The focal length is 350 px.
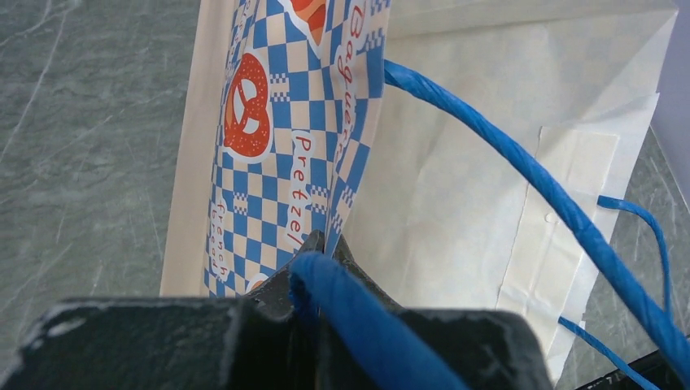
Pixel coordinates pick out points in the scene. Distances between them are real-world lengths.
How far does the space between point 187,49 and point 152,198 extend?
0.700ft

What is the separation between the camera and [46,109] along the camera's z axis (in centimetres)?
40.7

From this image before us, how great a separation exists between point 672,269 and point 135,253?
85.1 cm

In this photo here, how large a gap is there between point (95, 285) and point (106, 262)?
0.025 m

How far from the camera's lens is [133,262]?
390 mm

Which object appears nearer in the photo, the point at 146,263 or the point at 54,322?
the point at 54,322

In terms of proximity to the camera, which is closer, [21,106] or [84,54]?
[21,106]

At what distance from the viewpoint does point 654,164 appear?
2.230 ft

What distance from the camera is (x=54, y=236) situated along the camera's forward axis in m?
0.376

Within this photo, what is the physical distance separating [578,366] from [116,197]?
669 mm

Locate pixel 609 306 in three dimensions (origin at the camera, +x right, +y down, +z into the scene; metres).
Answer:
(0.427, 0.176, 0.558)

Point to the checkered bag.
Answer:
(456, 162)

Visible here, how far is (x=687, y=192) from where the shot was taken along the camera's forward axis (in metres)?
0.686

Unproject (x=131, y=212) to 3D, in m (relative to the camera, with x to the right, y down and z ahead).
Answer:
(-0.246, 0.018, 0.403)

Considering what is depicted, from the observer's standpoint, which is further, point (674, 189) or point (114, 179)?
point (674, 189)

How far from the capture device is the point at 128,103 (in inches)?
17.11

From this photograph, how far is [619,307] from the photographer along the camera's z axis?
562 mm

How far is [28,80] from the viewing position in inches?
16.13
